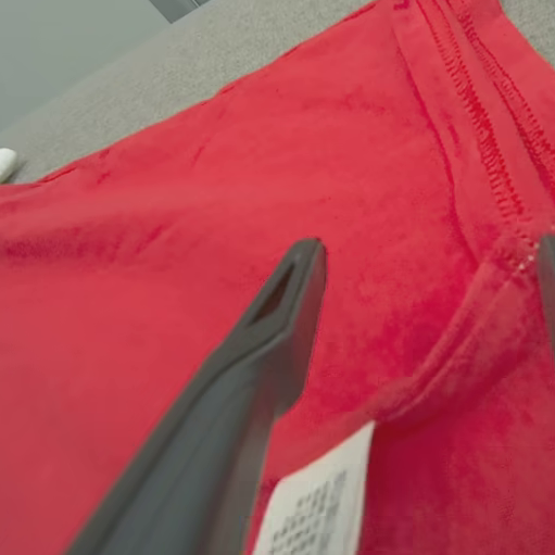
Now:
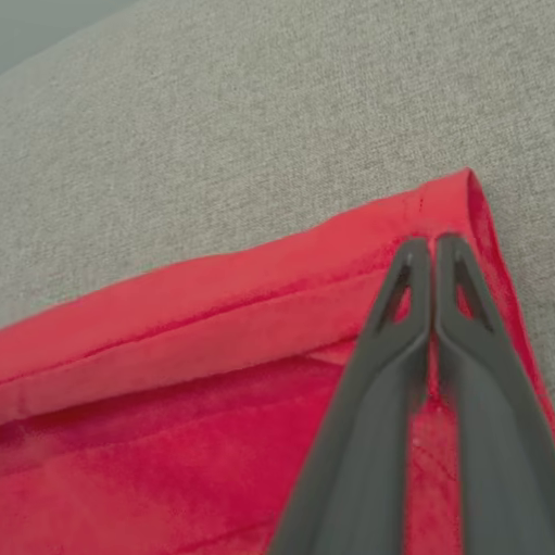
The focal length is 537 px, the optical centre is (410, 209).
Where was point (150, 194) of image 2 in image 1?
[178, 99]
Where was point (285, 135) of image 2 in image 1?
[294, 28]
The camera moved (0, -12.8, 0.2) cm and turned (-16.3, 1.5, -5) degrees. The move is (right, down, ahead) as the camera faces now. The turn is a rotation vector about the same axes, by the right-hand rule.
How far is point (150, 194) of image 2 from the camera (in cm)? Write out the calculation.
Same point in image 1: (178, 99)
Lens distortion: small
With the camera's turn undone = (178, 99) rotated by (16.3, -1.5, 5) degrees = (152, -102)
Disparity in y = -102 − 194 = -296 px
Pixels from centre = -102 − 209 = -311 px
Depth = (focal length × move down − pixels from centre × move ahead) ÷ disparity = (537 × (-12.8) − (-311) × 0.2) ÷ (-296) = (-6873.6 − (-62.2)) ÷ (-296) = -6811.4 ÷ (-296) = 23.0 cm
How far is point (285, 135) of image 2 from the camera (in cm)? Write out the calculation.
Same point in image 1: (294, 28)
Lens distortion: small
With the camera's turn undone = (294, 28) rotated by (16.3, -1.5, 5) degrees = (286, -180)
Disparity in y = -180 − 135 = -315 px
Pixels from centre = -180 − 209 = -389 px
Depth = (focal length × move down − pixels from centre × move ahead) ÷ disparity = (537 × (-12.8) − (-389) × 0.2) ÷ (-315) = (-6873.6 − (-77.8)) ÷ (-315) = -6795.8 ÷ (-315) = 21.6 cm
